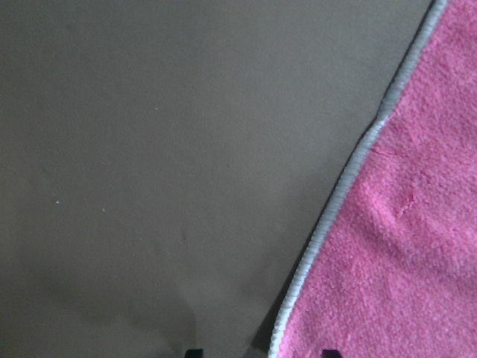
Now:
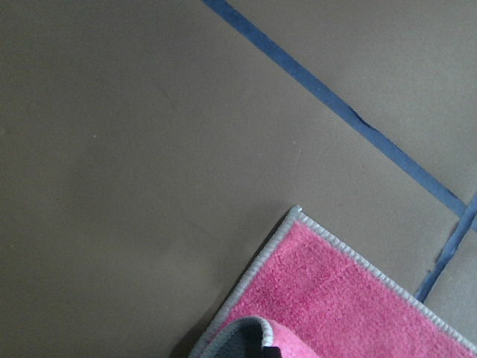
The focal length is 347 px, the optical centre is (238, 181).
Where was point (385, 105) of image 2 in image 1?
out of view
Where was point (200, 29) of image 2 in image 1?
out of view
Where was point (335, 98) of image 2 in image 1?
out of view
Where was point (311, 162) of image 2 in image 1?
out of view
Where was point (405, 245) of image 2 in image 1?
out of view
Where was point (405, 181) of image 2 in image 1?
out of view
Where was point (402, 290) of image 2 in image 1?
out of view
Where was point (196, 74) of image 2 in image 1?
out of view
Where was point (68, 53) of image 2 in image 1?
out of view
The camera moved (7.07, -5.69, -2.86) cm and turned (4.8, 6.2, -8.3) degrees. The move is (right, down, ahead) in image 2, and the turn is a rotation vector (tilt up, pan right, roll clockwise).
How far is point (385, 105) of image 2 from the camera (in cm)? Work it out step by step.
Same point in image 1: out of view, so can't triangulate
Depth ≈ 23.2 cm
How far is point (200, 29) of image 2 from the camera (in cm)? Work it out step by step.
Same point in image 1: out of view, so can't triangulate
Depth ≈ 21.3 cm
